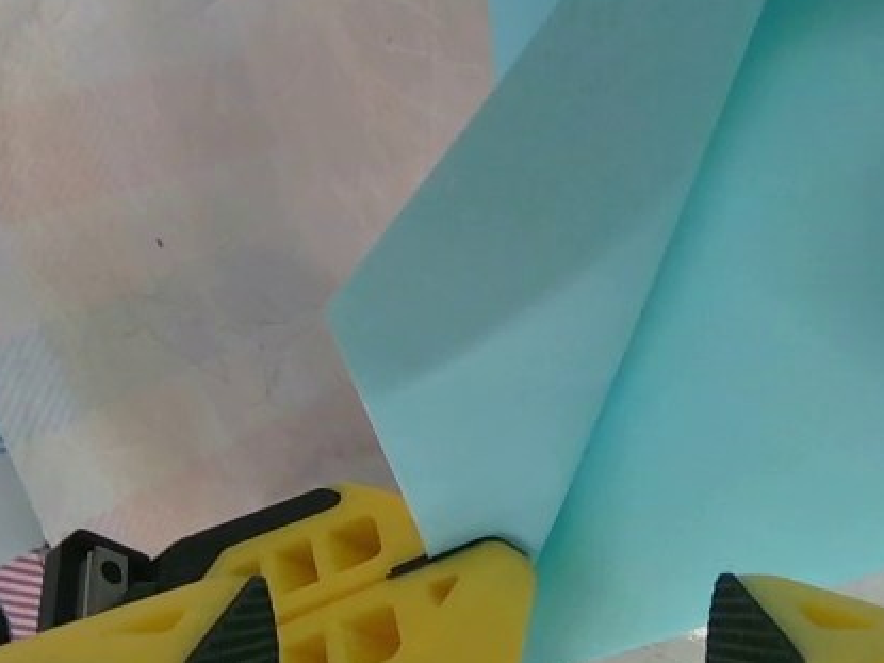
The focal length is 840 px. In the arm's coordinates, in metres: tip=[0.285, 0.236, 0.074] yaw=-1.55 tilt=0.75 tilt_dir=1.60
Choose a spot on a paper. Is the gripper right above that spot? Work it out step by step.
Paper: at (840, 397)
Going straight down, the gripper lands at: (759, 390)
Gap right in the picture ≈ 0.012 m
Gap up in the picture ≈ 0.004 m
Picture right, in the arm's axes = (cos(yaw), sin(yaw)) = (cos(-1.55), sin(-1.55)) = (0.021, -1.000)
Picture up, in the arm's axes = (-sin(yaw), cos(yaw)) = (1.000, 0.021)
Move = gap right × picture right + gap up × picture up = 0.012 × (0.021, -1.000) + 0.004 × (1.000, 0.021) = (0.004, -0.012) m
Target = tip + move = (0.285, 0.236) + (0.004, -0.012) = (0.289, 0.224) m
Distance to move = √(0.004² + (-0.012)²) = 0.013 m
Lined up (within 0.02 m)? 0.013 < 0.02, so yes
